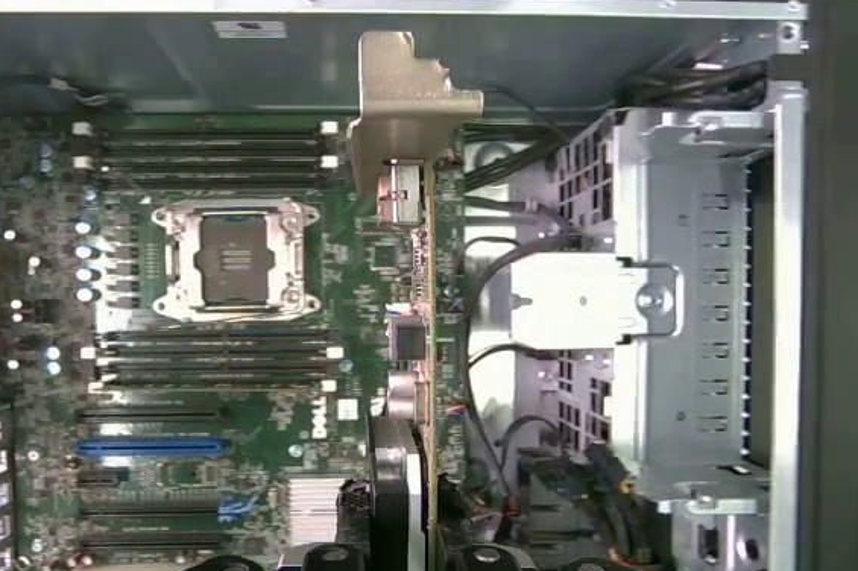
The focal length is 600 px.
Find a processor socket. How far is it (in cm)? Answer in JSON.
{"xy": [234, 251], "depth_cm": 37.1}
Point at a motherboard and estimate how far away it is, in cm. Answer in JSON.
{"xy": [204, 315], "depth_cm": 37.2}
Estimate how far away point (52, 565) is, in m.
0.377
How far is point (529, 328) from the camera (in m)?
0.301
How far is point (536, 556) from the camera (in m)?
0.314
